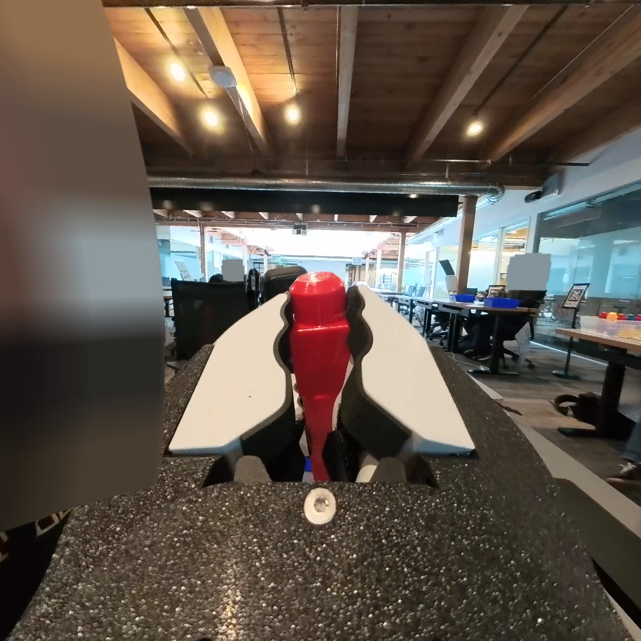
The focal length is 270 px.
**Which is further into the scene, pixel (65, 611) or pixel (605, 165)?**
I'd go with pixel (605, 165).

**What's the extra depth of pixel (216, 13) beyond pixel (234, 294)? Round it.**
by 0.9 meters

**Work out how far pixel (502, 334) is from pixel (65, 611). Round it.**
Just about 3.9 meters.

**How far away from the viewer does pixel (407, 130) sit? Round it.**
Looks like 4.1 meters.

